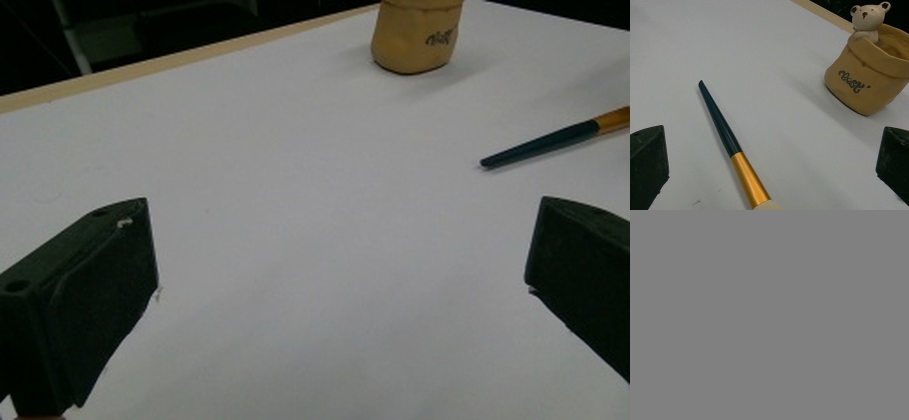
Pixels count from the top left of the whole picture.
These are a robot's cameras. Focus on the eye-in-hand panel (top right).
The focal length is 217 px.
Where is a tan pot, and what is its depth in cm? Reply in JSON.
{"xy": [875, 70], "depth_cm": 21.4}
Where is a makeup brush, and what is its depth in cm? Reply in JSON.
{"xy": [738, 156], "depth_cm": 18.2}
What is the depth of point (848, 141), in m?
0.23
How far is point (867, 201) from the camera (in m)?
0.18
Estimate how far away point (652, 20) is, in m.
0.33
